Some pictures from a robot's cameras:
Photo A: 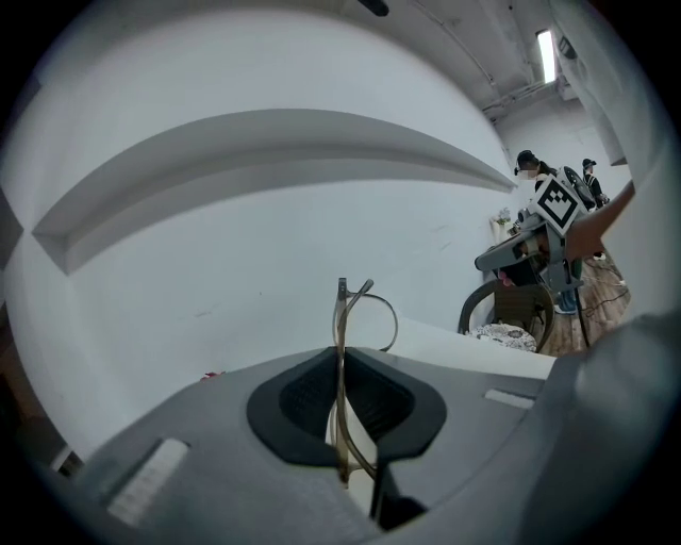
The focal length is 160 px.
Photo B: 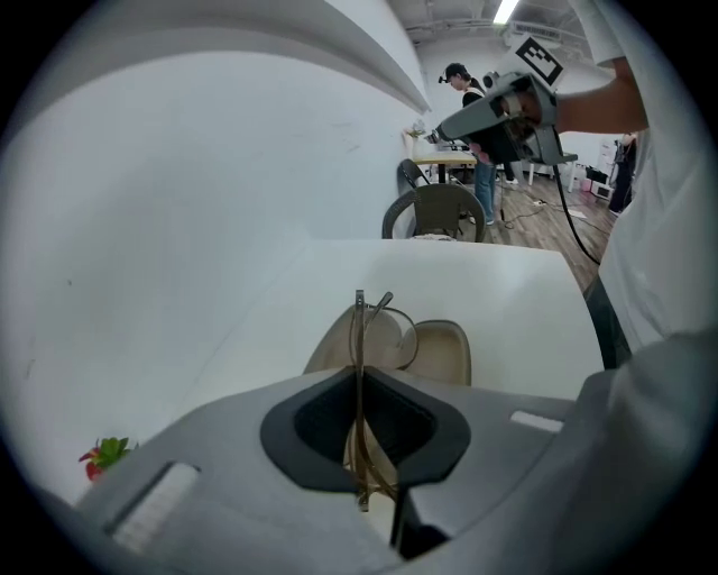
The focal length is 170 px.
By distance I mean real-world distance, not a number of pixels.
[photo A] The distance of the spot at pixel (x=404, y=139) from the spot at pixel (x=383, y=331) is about 83 centimetres.
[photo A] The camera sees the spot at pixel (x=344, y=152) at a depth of 56 centimetres.
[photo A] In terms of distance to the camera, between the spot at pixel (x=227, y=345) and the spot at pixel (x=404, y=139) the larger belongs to the spot at pixel (x=404, y=139).
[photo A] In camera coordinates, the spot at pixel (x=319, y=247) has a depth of 51 centimetres.
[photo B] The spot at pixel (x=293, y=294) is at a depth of 34 centimetres.
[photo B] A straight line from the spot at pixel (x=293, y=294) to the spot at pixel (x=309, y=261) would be 11 centimetres long.
